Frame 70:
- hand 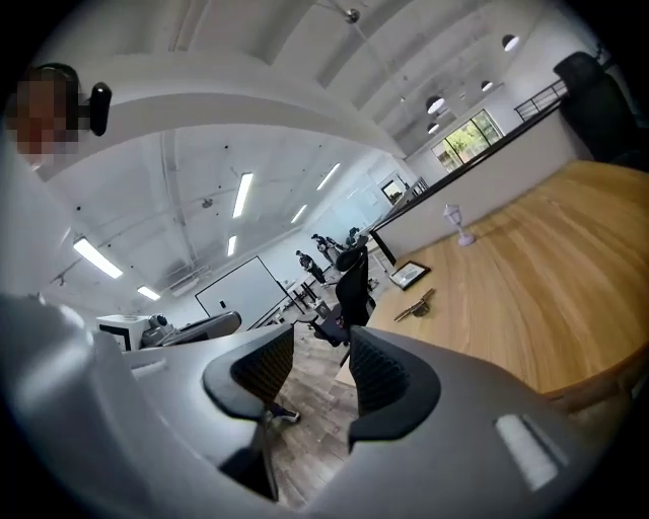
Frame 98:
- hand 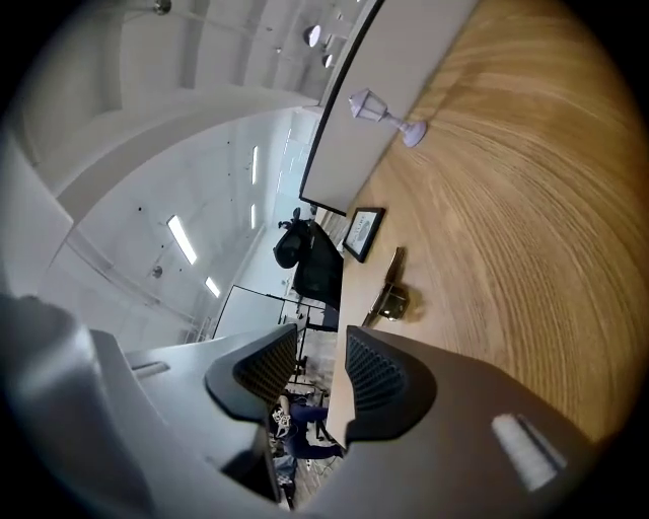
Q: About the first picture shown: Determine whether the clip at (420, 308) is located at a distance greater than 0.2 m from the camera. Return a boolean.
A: true
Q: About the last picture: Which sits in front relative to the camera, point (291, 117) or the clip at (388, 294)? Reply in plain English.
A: The nearer one is the clip at (388, 294).
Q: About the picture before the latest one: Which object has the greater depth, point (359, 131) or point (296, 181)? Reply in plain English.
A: The farther one is point (296, 181).
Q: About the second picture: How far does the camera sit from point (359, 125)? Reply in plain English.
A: Maybe 0.4 m.
